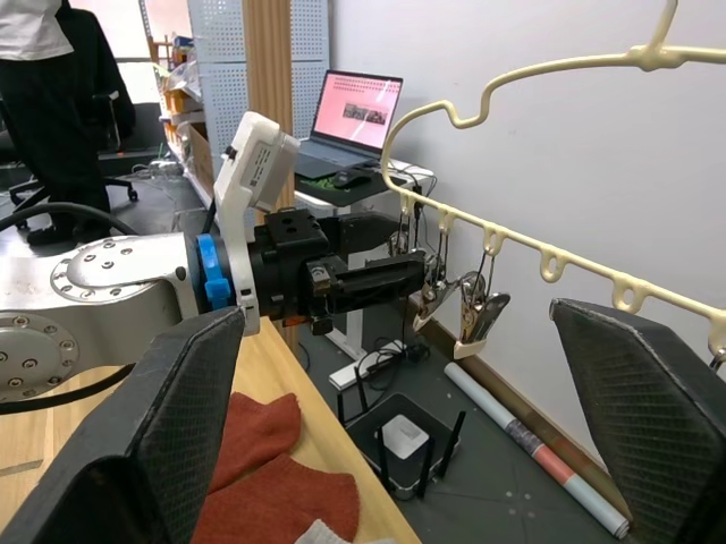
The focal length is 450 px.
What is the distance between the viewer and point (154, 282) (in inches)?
8.45

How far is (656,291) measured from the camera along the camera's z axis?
157mm

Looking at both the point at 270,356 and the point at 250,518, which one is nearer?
the point at 250,518

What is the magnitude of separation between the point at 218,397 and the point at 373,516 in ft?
1.031

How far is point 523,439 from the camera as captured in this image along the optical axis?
1.139m

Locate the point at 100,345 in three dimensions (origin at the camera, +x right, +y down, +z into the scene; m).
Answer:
(-0.127, 0.037, 0.213)

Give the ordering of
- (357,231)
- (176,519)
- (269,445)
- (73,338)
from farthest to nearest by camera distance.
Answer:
(269,445) > (357,231) > (73,338) > (176,519)

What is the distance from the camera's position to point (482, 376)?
1.338m

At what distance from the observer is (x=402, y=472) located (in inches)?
40.64

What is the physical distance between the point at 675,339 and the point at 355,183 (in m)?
1.093

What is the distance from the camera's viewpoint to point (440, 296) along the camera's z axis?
0.263 m

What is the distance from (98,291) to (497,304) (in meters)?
0.198

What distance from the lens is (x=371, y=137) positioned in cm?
139.6

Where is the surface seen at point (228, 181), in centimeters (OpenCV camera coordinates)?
(-6.6, -4.3, 21.9)

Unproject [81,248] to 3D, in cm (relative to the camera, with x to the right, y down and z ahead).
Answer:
(-14.4, -1.0, 22.5)

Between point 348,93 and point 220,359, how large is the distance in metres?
1.483

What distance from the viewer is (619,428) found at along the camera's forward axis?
0.267 ft

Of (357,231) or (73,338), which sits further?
(357,231)

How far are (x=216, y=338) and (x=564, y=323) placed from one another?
77 millimetres

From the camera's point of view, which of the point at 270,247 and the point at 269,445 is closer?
the point at 270,247

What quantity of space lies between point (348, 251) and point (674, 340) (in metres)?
0.224

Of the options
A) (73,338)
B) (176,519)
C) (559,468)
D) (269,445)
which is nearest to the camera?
(176,519)

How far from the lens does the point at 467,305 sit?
0.770 feet
